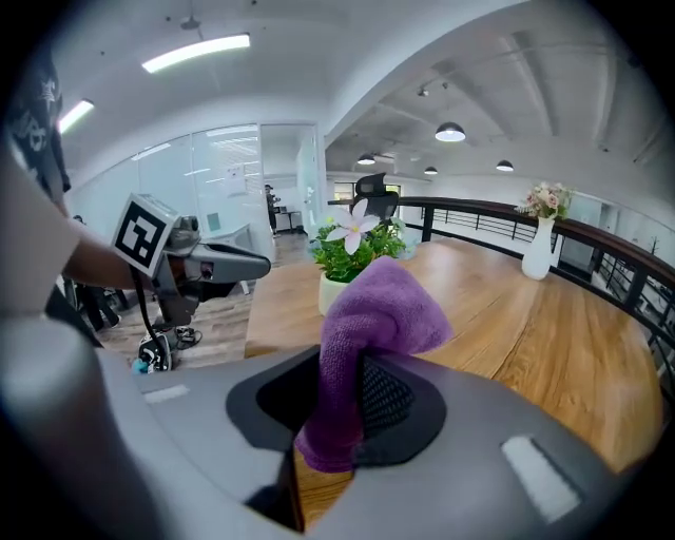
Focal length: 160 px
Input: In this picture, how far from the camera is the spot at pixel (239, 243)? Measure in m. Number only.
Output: 2.37
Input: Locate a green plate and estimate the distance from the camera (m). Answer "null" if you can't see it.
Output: null
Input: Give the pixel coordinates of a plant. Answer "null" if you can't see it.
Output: (353, 259)
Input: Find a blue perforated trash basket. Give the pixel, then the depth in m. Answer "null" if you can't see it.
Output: null
